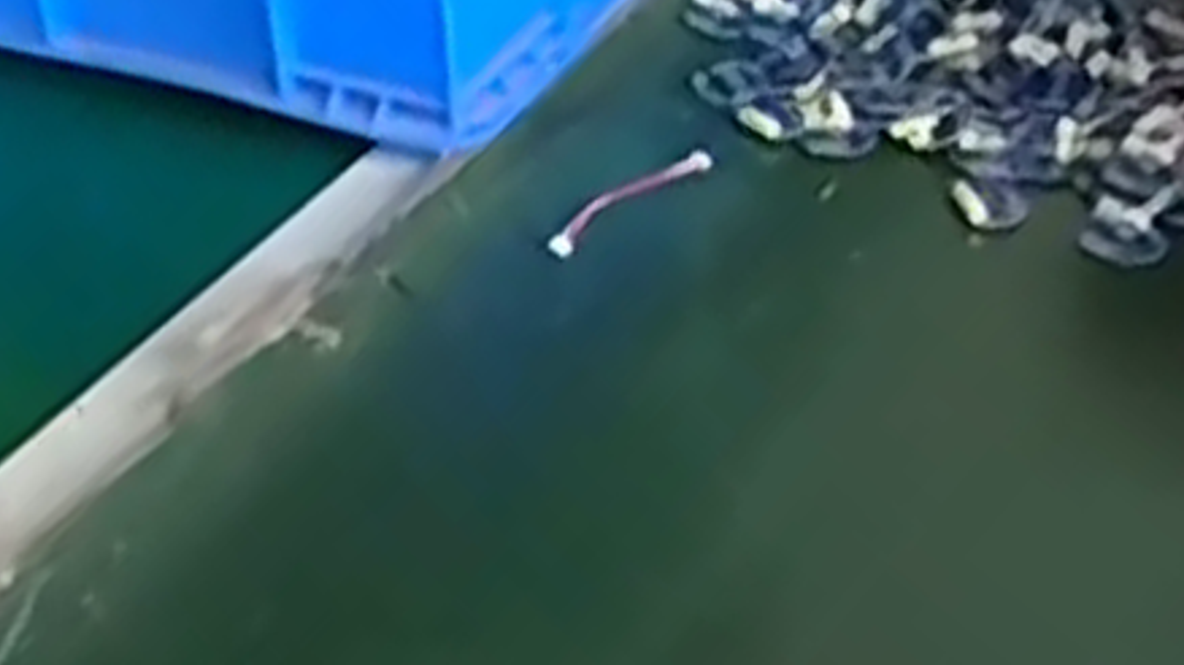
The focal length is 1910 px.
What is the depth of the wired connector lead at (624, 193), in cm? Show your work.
Opposite edges: (546, 250), (707, 150)
Actual size ~ 6.9 cm
Size in the image = sqrt((707 - 546)**2 + (250 - 150)**2) = 190 px
Distance = focal length * actual size / size in the image = 1910 * 6.9 / 190 = 69.4 cm
